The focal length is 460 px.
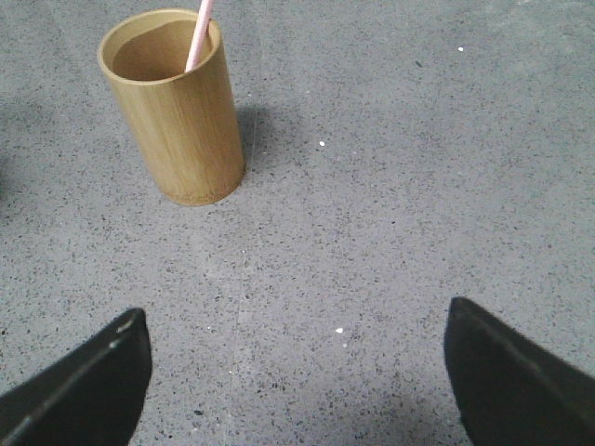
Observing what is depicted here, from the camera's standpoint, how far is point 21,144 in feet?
1.428

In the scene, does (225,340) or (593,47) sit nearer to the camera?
(225,340)

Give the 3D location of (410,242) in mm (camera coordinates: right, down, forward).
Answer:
(91, 24, 360)

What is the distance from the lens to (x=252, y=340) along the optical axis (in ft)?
1.040

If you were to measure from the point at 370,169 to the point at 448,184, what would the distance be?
0.067 m

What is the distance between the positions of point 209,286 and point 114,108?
0.231 meters

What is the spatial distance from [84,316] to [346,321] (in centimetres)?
18.8

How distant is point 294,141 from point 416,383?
9.17 inches

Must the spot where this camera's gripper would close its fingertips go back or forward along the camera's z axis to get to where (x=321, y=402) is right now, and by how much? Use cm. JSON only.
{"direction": "forward", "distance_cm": 17.6}

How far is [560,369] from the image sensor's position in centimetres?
8.1

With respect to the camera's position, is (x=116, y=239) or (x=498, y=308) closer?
(x=498, y=308)

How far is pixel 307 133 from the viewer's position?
0.434m

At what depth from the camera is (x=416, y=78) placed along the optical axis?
1.562 ft

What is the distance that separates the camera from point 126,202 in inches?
15.38

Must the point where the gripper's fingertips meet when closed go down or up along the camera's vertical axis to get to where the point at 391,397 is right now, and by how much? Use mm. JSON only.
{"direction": "down", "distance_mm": 86}

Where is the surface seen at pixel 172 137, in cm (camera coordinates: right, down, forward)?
(-8.4, -5.2, 31.5)

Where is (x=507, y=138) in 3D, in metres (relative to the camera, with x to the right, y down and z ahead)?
(0.194, -0.067, 0.422)

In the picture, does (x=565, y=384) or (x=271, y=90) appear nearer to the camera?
(x=565, y=384)

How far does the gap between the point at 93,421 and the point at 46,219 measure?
0.342 meters

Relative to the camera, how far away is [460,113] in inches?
17.45

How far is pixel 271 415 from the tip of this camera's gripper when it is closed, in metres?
0.197

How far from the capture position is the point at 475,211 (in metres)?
0.375

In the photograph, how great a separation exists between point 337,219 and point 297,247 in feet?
0.138

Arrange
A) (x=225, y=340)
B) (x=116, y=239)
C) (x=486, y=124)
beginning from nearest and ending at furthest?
1. (x=225, y=340)
2. (x=116, y=239)
3. (x=486, y=124)

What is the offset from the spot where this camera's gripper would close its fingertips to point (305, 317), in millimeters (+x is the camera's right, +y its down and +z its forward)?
(5, 43, 209)

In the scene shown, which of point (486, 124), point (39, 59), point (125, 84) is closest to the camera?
point (125, 84)

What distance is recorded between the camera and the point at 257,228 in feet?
1.217
